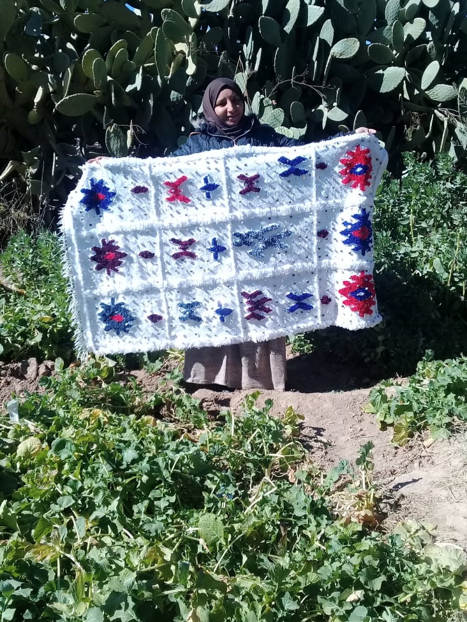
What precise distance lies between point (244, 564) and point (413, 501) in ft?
2.76

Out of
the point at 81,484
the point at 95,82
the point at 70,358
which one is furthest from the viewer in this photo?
the point at 95,82

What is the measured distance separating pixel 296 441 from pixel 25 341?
174 centimetres

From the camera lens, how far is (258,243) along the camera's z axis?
3.62m

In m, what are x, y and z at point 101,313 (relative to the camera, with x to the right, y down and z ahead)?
(-0.65, 0.01, 3.64)

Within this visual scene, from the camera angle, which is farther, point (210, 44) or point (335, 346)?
point (210, 44)

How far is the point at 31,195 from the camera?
6.03 m

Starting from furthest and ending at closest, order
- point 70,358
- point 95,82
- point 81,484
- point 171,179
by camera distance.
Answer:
point 95,82, point 70,358, point 171,179, point 81,484

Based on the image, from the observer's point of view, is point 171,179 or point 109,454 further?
point 171,179

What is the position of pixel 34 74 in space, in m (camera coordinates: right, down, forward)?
(-1.52, -1.81, 5.55)

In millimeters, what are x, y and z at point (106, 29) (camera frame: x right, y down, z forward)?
(-956, -2126, 5487)

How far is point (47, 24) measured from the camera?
5599mm

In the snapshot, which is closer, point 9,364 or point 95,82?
point 9,364

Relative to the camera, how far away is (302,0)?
5620 millimetres

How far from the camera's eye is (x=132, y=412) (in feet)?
11.6

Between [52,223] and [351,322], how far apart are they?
3.22m

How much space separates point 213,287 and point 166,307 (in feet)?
0.84

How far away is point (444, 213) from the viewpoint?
195 inches

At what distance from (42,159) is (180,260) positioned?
9.26ft

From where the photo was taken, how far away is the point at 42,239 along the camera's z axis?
5.20 m

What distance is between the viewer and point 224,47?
5664mm

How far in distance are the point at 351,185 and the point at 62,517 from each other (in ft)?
6.88

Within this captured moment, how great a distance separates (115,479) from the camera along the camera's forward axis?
2558 millimetres
